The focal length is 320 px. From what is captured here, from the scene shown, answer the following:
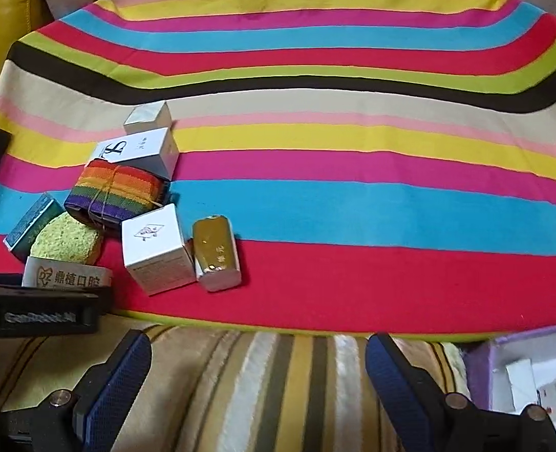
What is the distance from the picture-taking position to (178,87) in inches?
16.49

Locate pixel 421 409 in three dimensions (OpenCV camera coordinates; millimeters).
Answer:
(38, 46, 65)

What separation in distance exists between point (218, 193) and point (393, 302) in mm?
166

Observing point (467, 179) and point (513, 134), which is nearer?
point (467, 179)

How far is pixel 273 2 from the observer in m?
0.483

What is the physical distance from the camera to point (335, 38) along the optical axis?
1.516 feet

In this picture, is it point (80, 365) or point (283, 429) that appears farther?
point (80, 365)

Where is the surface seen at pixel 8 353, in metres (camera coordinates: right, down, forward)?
(-0.160, 0.073, 0.125)

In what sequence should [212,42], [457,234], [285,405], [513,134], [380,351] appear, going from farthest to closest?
1. [212,42]
2. [513,134]
3. [457,234]
4. [285,405]
5. [380,351]

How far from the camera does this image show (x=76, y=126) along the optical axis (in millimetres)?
364

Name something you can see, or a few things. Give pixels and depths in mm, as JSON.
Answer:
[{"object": "striped cushion", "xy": [365, 180], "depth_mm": 264}]

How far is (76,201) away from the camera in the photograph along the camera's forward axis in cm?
21.5

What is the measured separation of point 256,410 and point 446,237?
188 millimetres

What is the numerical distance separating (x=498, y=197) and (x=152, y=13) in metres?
0.655

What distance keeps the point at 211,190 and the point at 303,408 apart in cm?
20.1

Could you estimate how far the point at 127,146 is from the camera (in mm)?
270

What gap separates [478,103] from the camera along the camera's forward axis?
34.8 centimetres

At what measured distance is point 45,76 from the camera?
13.24 inches
